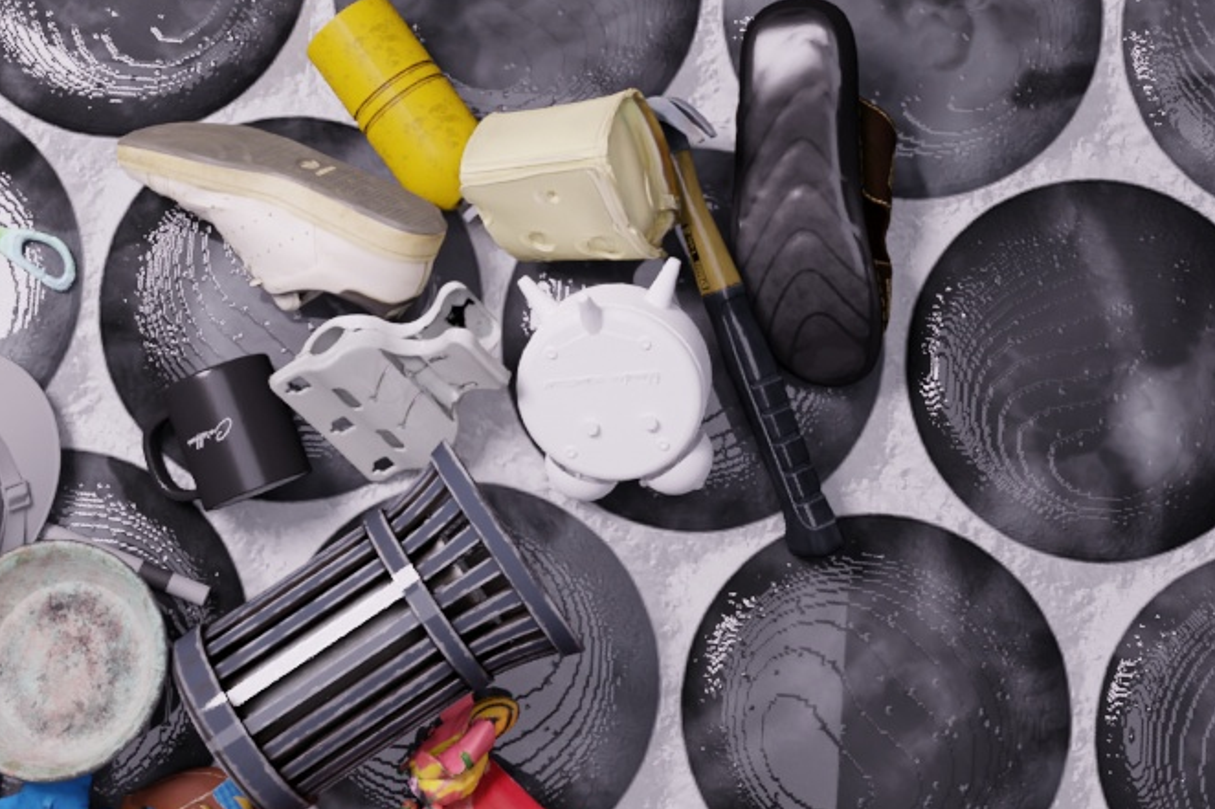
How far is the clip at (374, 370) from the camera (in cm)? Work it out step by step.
Edge pixels: (325, 442), (473, 294)
Real size across the line of sight ≈ 14.0 cm
Size in pixels = √((473 - 325)² + (442 - 294)²) = 209 px
Focal length ≈ 1680 px
Distance = focal length × real size / size in pixels = 1680 × 14.0 / 209 = 112.5 cm
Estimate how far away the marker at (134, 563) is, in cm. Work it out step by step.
Edge pixels: (42, 529), (211, 600)
Real size across the line of sight ≈ 12.8 cm
Size in pixels = √((211 - 42)² + (600 - 529)²) = 183 px
Distance = focal length × real size / size in pixels = 1680 × 12.8 / 183 = 117.5 cm
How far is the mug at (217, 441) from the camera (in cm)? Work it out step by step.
Edge pixels: (148, 467), (292, 413)
Real size across the line of sight ≈ 10.6 cm
Size in pixels = √((292 - 148)² + (467 - 413)²) = 154 px
Distance = focal length × real size / size in pixels = 1680 × 10.6 / 154 = 115.6 cm
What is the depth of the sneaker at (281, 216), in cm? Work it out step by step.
Edge pixels: (117, 158), (428, 278)
Real size across the line of sight ≈ 23.1 cm
Size in pixels = √((428 - 117)² + (278 - 158)²) = 333 px
Distance = focal length × real size / size in pixels = 1680 × 23.1 / 333 = 116.5 cm
